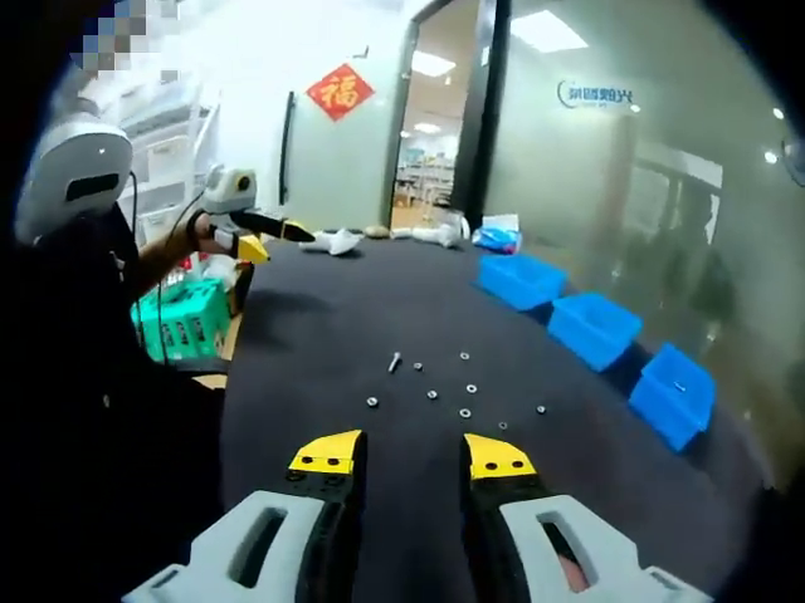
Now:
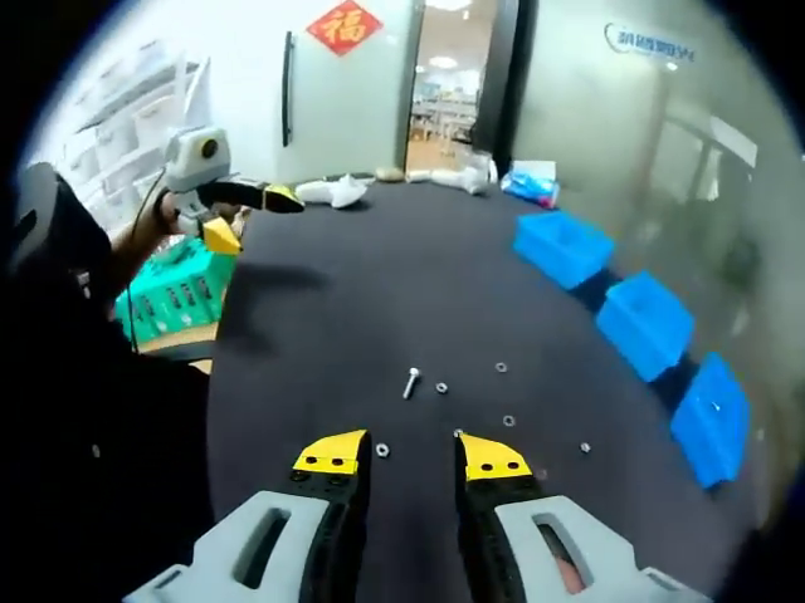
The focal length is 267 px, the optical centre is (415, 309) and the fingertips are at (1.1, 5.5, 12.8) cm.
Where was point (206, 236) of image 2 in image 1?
[240, 248]
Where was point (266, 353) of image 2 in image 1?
[278, 364]
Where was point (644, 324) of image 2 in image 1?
[593, 326]
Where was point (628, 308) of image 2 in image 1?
[576, 315]
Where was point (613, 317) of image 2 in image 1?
[562, 323]
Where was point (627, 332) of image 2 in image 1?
[577, 333]
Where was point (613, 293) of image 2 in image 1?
[560, 304]
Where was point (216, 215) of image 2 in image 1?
[249, 233]
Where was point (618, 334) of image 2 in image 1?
[569, 337]
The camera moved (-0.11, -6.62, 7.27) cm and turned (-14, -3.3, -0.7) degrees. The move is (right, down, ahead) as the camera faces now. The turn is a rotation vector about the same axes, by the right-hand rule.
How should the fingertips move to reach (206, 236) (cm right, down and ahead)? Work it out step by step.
Match in image 1: (240, 248)
Lens distortion: too large to triangulate
Depth ≈ 18.2 cm
Right of the camera ≈ -19.1 cm
Down from the camera ≈ -6.7 cm
Offset = (right, down, depth) − fingertips = (-19.1, -6.7, 18.2) − (1.1, 5.5, 12.8) = (-20.2, -12.2, 5.4) cm
Between the fingers? no
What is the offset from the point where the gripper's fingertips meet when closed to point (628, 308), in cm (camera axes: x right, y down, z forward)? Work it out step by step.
Match in image 1: (576, 315)
Lens distortion: noticeable, but triangulation still works here
Corrected for the turn = (576, 315) rotated by (14, 3.3, 0.7) degrees = (602, 250)
Disparity in y = 250 − 308 = -58 px
Pixels from centre = 250 − 309 = -59 px
Depth = (focal length × move down − pixels from centre × move ahead) ÷ disparity = (267 × (-6.62) − (-59) × 7.27) ÷ (-58) = (-1767.54 − (-428.93)) ÷ (-58) = -1338.61 ÷ (-58) = 23.1 cm
Right of the camera ≈ 24.0 cm
Down from the camera ≈ -0.2 cm
Offset = (right, down, depth) − fingertips = (24.0, -0.2, 23.1) − (1.1, 5.5, 12.8) = (22.9, -5.7, 10.3) cm
Between the fingers? no
